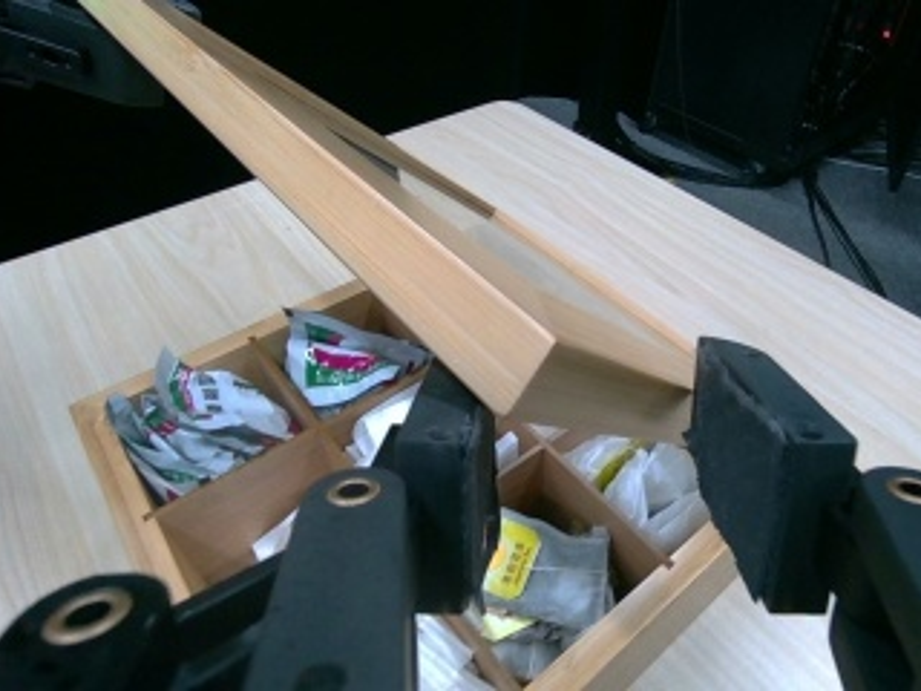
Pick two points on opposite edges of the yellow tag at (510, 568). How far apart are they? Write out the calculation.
Real size ≈ 2.8 cm
Endpoints: (501, 598), (523, 526)
Apparent size = √((523 - 501)² + (598 - 526)²) = 75 px
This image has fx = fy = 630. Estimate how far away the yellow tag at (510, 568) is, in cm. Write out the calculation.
Distance = focal length · real size / apparent size = 630 · 2.8 / 75 = 23.5 cm
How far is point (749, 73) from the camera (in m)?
1.575
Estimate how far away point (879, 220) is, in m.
1.680
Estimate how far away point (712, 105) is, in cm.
167.7
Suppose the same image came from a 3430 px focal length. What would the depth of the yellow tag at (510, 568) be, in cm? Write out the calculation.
Distance = focal length · real size / apparent size = 3430 · 2.8 / 75 = 128.1 cm
